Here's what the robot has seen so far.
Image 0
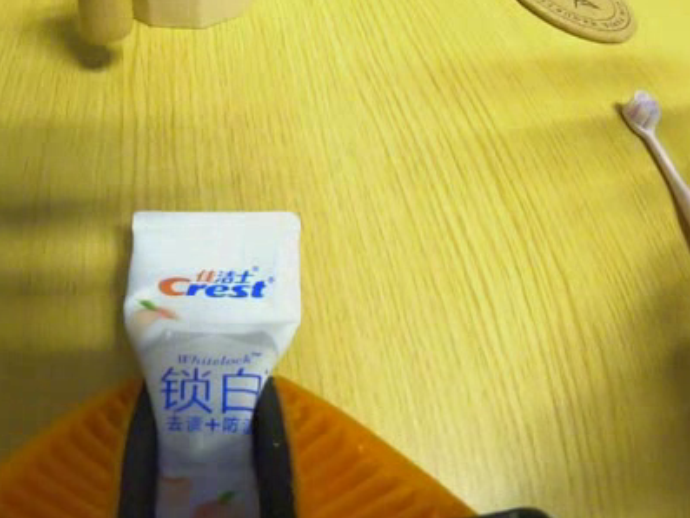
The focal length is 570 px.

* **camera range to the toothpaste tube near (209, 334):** 0.138 meters
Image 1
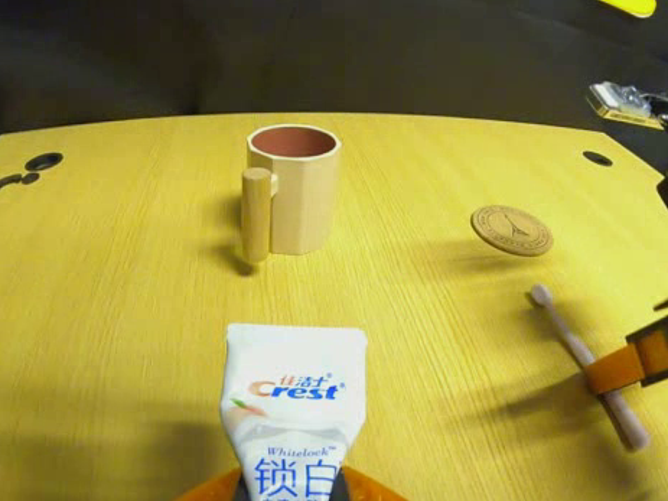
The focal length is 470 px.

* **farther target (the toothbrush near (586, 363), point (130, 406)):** the toothbrush near (586, 363)
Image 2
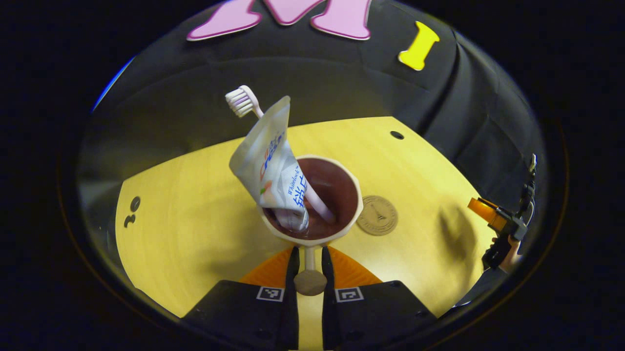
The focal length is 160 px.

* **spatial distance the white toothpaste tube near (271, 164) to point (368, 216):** 0.243 meters
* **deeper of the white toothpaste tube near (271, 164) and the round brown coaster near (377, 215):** the round brown coaster
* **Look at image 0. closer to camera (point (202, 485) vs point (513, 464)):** point (202, 485)
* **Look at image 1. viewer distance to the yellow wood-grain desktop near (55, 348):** 0.284 meters
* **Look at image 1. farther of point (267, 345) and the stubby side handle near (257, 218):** the stubby side handle near (257, 218)
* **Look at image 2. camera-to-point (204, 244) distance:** 0.196 meters
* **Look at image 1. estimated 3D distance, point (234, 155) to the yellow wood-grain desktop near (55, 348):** 0.348 meters
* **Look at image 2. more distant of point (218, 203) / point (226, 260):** point (218, 203)
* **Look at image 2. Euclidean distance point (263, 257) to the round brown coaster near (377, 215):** 0.216 meters
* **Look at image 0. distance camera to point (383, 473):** 0.109 meters
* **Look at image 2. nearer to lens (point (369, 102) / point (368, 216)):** point (368, 216)
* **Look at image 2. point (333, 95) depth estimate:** 0.339 meters
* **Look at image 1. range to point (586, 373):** 0.313 meters
